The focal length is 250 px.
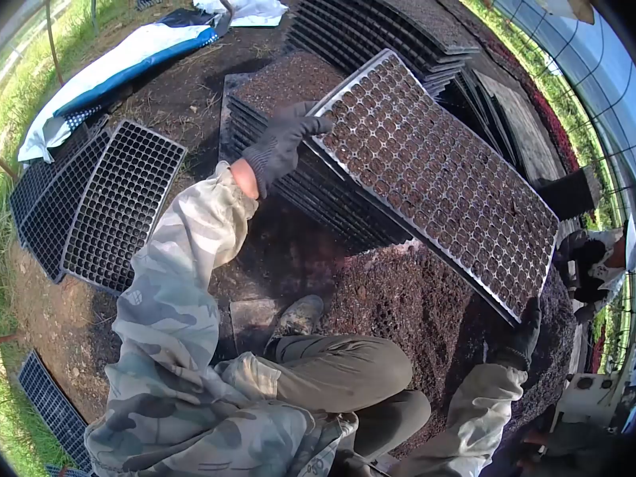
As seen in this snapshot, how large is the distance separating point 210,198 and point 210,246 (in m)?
0.054

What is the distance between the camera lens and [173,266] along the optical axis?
23.6 cm

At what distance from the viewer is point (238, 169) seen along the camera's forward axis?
288 millimetres

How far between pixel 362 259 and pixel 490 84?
2170 mm

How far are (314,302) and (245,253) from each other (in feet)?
0.837

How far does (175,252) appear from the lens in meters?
0.241

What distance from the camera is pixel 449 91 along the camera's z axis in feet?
2.977

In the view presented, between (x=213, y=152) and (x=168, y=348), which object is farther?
(x=213, y=152)

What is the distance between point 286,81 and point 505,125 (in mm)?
1436

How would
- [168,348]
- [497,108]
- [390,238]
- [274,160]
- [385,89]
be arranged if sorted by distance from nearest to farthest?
[168,348] < [274,160] < [385,89] < [390,238] < [497,108]

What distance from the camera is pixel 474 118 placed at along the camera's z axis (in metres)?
0.816

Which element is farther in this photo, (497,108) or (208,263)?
(497,108)

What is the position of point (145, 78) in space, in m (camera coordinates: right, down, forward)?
(-0.782, -0.741, 0.726)

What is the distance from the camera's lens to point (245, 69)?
889mm

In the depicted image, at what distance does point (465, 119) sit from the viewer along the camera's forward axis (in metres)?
0.874

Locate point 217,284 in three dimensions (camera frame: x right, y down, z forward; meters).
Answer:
(-0.299, 0.139, 0.682)

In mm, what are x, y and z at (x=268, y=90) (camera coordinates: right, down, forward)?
(-110, -344, 484)

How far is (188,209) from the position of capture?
252 millimetres

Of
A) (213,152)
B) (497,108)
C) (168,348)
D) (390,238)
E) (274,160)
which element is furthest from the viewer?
(497,108)

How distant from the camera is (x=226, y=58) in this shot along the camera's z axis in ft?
2.943

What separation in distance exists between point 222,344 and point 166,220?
1.749ft

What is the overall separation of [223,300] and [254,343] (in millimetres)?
160

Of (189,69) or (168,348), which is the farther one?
(189,69)
